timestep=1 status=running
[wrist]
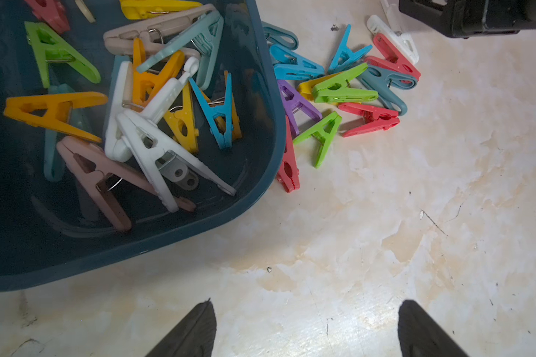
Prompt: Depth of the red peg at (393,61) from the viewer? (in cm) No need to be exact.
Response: roughly 23 centimeters

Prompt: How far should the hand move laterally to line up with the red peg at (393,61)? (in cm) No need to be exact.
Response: right by 9 centimeters

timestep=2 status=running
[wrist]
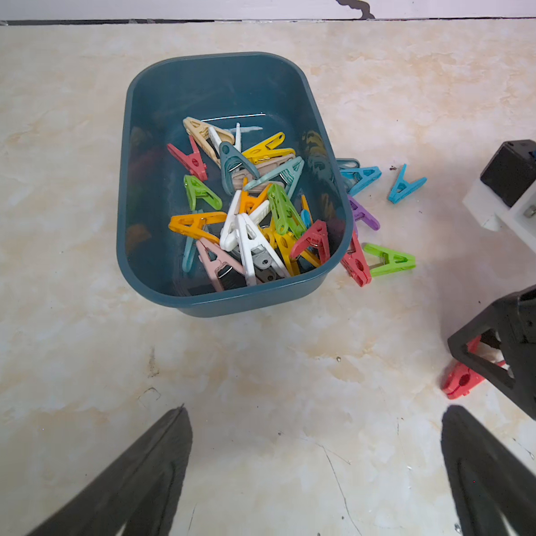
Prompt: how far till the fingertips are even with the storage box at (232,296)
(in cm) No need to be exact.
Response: roughly 9 centimeters

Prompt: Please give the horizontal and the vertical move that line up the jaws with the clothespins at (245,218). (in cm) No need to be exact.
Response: left by 5 centimeters, then up by 1 centimeter

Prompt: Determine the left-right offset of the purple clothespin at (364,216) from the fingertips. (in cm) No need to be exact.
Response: right by 5 centimeters

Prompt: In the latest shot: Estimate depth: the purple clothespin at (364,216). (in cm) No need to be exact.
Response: roughly 29 centimeters

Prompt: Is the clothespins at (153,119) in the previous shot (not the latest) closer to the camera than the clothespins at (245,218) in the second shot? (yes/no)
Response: yes

